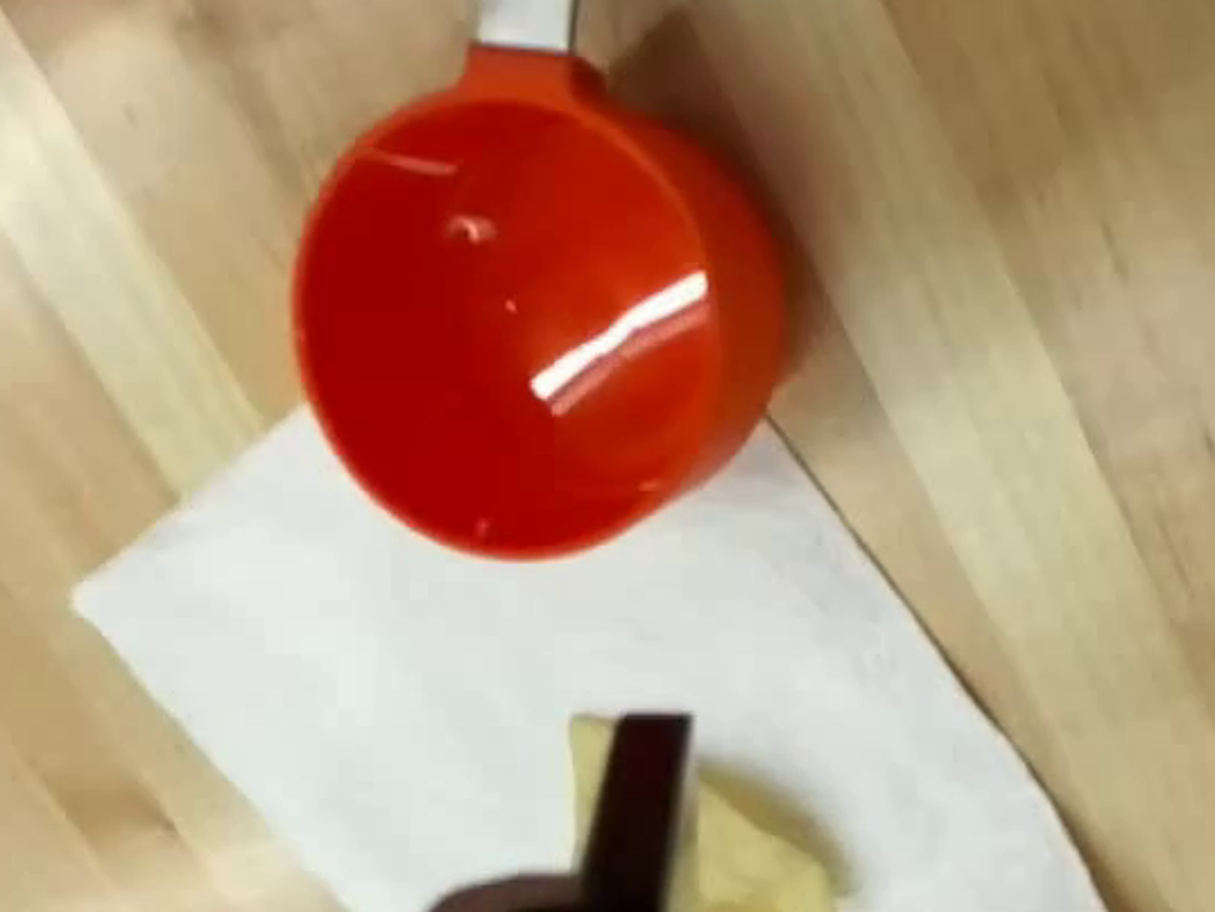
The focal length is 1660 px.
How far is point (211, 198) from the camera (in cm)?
26.7
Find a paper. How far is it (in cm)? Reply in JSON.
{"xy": [376, 666], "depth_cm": 30.1}
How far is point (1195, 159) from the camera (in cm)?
21.8
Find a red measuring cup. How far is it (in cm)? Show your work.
Pixel: (537, 286)
Opposite edges: (297, 270), (662, 129)
Size in pixels = √((662 − 297)² + (270 − 129)²) = 391 px
True size ≈ 5.3 cm
Depth = focal length × true size / size in pixels = 1660 × 5.3 / 391 = 22.5 cm
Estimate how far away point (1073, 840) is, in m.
0.272
